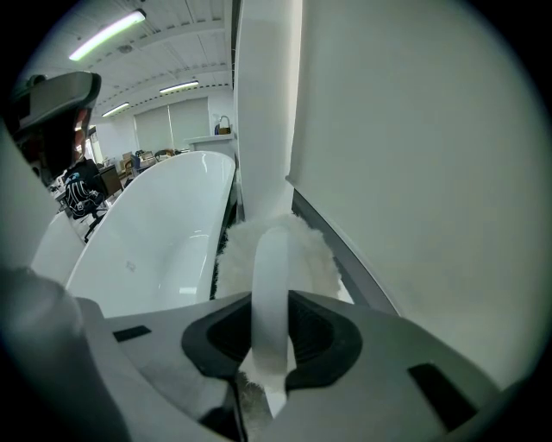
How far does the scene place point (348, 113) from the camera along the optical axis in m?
0.153

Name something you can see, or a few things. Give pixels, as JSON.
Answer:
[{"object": "white handle", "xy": [269, 284]}]

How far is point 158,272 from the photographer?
612mm

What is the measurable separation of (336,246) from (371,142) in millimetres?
303

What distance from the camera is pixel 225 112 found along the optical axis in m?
3.702

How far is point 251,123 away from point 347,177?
1.015 ft

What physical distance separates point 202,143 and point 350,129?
1328 millimetres

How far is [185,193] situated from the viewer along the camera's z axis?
77.4 centimetres

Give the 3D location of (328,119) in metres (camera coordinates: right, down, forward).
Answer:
(0.099, -0.199, 0.198)

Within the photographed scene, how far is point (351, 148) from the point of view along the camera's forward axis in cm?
17.1

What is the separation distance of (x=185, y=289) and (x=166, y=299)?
12.7 cm

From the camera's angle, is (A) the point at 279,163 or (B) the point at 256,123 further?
(A) the point at 279,163

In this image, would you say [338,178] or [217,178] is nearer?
[338,178]

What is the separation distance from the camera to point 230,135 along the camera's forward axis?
1044 millimetres

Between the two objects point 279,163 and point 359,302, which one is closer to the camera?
point 359,302

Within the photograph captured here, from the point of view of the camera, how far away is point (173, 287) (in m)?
0.599

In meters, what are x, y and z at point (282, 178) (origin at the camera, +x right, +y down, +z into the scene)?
(0.024, -0.161, 0.435)

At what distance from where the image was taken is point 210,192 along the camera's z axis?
2.501ft
